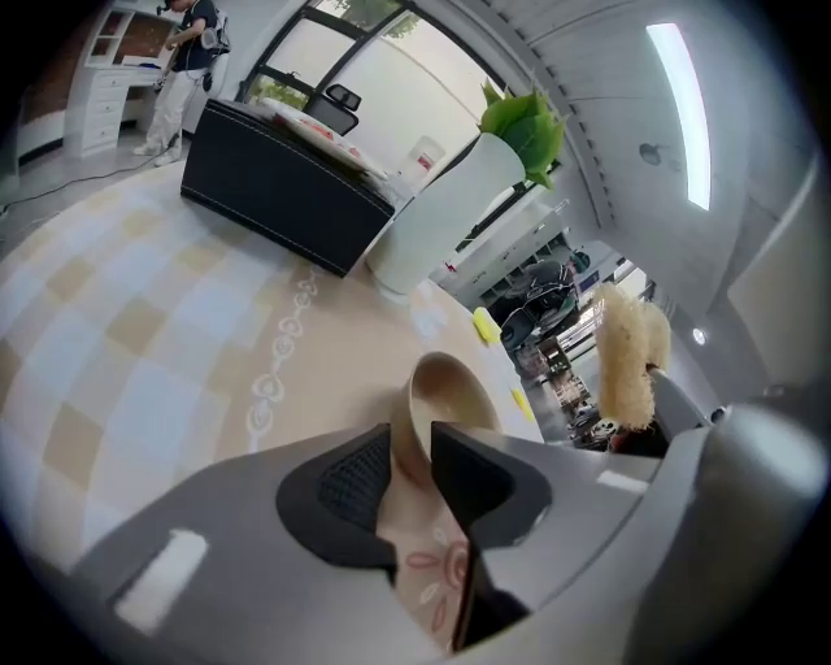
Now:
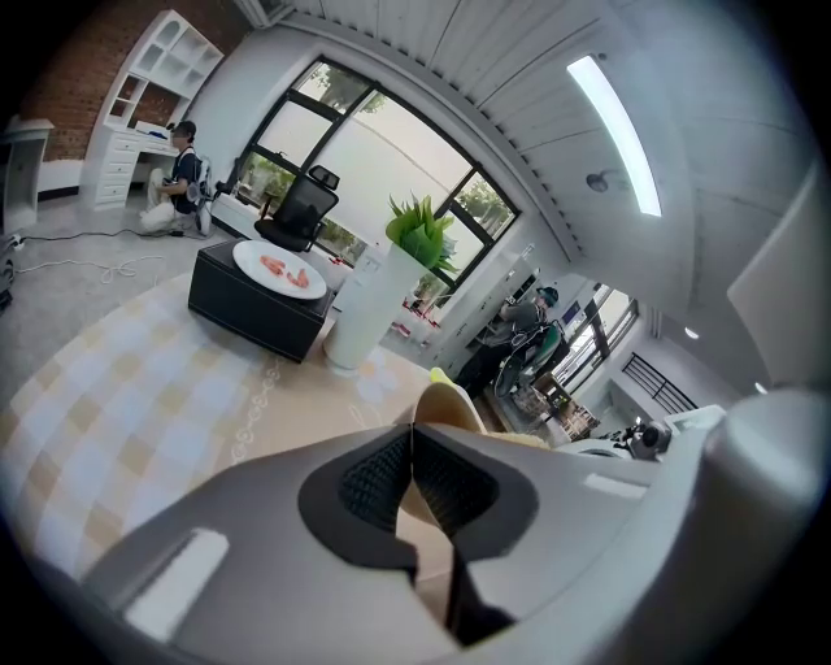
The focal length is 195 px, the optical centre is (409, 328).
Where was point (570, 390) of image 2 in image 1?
[571, 357]
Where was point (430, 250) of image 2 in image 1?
[542, 148]
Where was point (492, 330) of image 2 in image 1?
[510, 283]
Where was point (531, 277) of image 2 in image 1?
[560, 235]
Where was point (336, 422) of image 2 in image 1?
[397, 360]
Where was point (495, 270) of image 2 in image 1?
[523, 220]
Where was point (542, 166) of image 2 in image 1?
[590, 121]
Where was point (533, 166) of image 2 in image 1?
[580, 119]
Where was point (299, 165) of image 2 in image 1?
[314, 85]
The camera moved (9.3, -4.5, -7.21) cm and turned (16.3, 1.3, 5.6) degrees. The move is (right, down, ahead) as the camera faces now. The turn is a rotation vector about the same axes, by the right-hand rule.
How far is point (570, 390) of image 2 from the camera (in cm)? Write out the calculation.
Same point in image 1: (571, 357)
Lens distortion: too large to triangulate
Estimated depth ≈ 503.1 cm
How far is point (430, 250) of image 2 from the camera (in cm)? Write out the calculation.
Same point in image 1: (542, 148)
Lens distortion: too large to triangulate
Estimated depth ≈ 26.4 cm
